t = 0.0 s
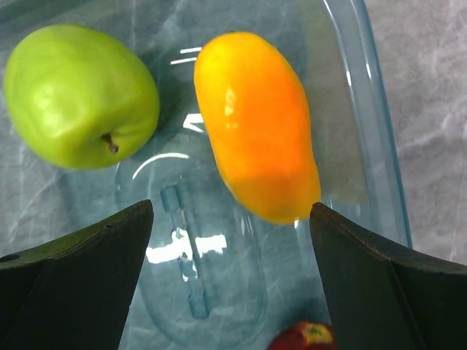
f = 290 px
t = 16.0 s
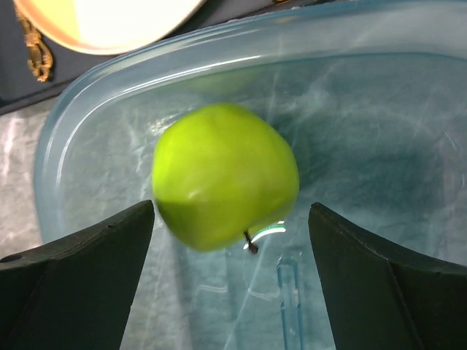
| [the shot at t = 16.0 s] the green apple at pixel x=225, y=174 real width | 7 cm |
